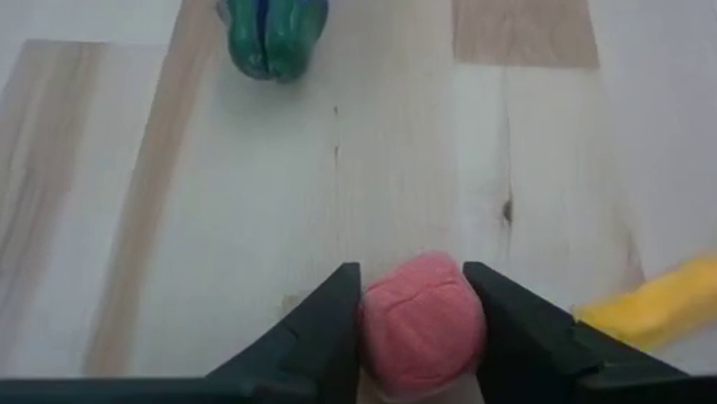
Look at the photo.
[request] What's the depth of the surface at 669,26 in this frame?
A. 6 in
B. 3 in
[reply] A.
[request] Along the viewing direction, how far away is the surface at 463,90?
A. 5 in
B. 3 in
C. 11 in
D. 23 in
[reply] A.
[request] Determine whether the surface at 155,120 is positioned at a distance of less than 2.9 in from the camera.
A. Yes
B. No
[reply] B.
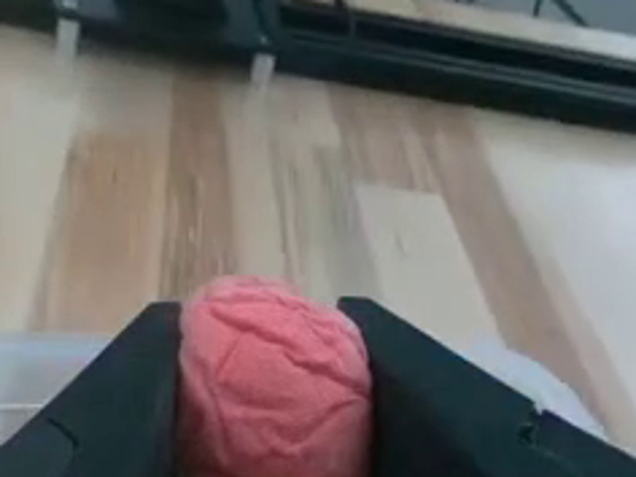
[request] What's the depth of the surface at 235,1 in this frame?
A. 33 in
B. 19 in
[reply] B.
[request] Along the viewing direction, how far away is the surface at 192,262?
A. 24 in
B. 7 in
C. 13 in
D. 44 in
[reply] C.
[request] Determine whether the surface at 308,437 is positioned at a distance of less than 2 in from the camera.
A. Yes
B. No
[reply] B.
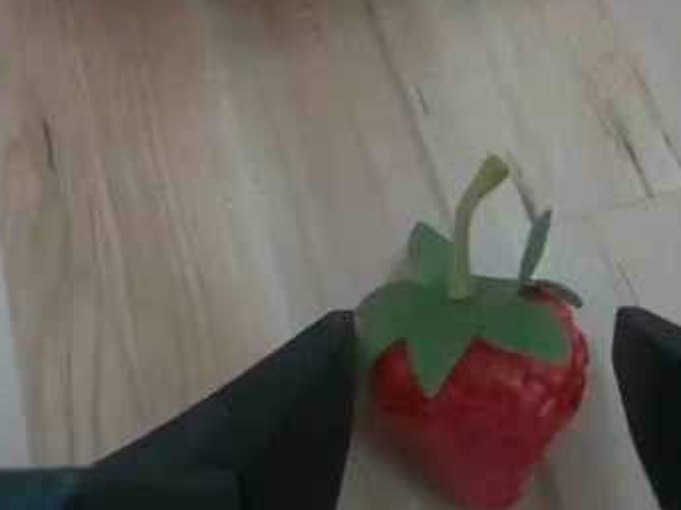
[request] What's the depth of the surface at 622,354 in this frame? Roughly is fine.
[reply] 4 in
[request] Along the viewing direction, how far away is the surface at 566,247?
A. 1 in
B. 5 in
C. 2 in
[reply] B.
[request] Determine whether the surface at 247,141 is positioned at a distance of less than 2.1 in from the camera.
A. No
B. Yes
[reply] A.
